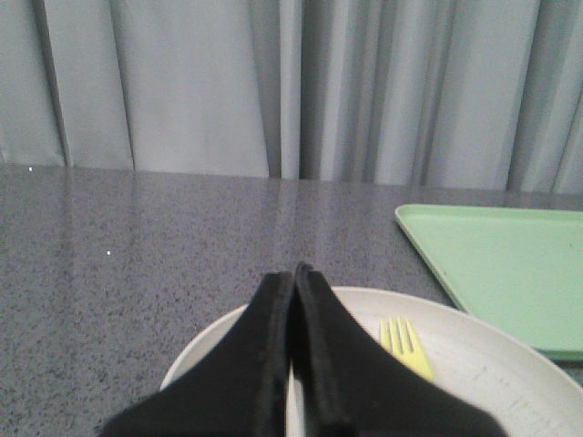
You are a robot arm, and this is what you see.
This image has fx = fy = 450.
Scanning sideways across the image, starting from which edge, right or left, would the plate seen at x=480, y=364 turn up sooner? Right.
Pulling the plate seen at x=480, y=364 toward the side edge of the photo it's closest to: right or left? Right.
